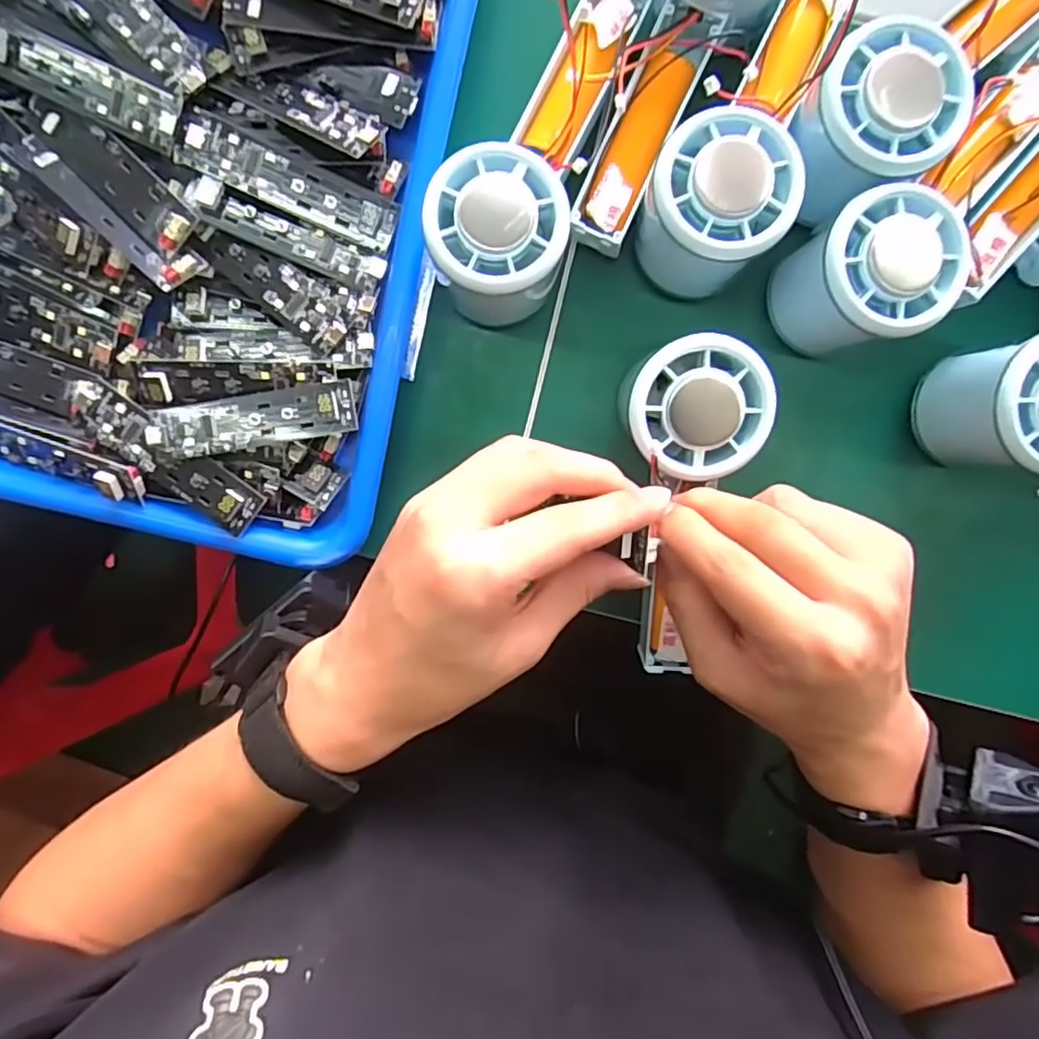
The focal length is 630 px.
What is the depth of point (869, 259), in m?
0.245
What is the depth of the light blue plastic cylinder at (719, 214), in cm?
27.3
